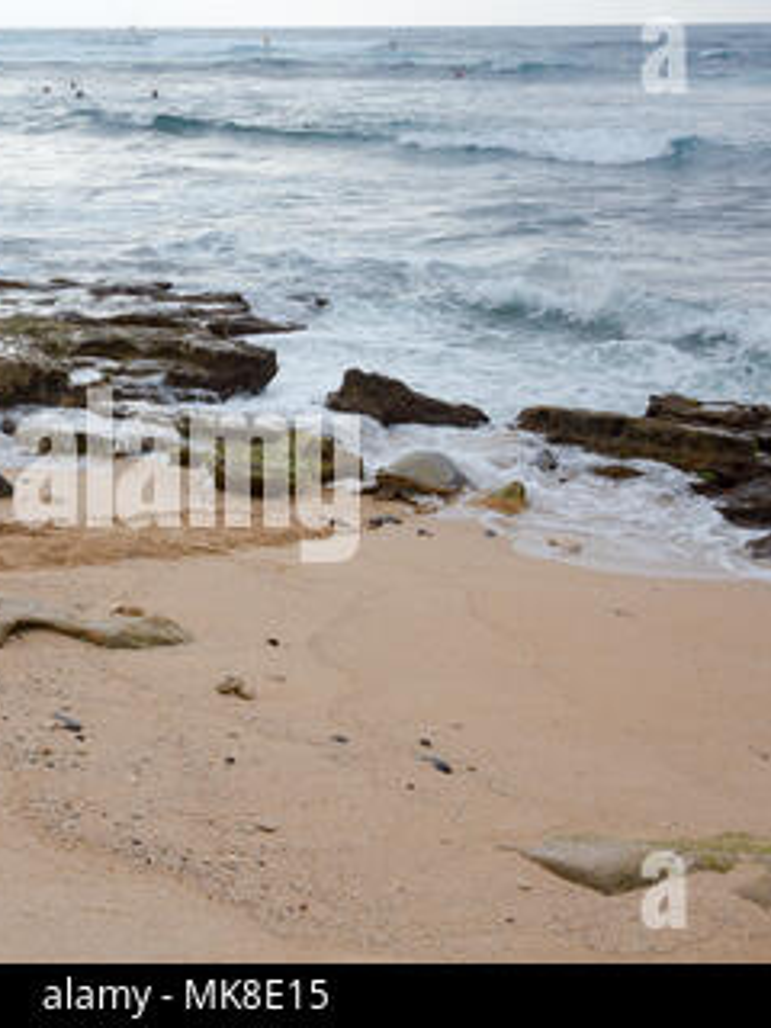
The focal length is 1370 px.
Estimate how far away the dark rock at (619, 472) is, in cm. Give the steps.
Opposite edges: (589, 471), (643, 471)
Real size: about 37.8 cm
Apparent size = 643 - 589 = 54 px
Distance from the camera = focal length * real size / apparent size = 1370 * 37.8 / 54 = 959.0 cm
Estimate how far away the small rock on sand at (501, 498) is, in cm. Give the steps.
Opposite edges: (479, 505), (524, 485)
Real size: about 32.5 cm
Apparent size = sqrt((524 - 479)^2 + (505 - 485)^2) = 49 px
Distance from the camera = focal length * real size / apparent size = 1370 * 32.5 / 49 = 908.7 cm
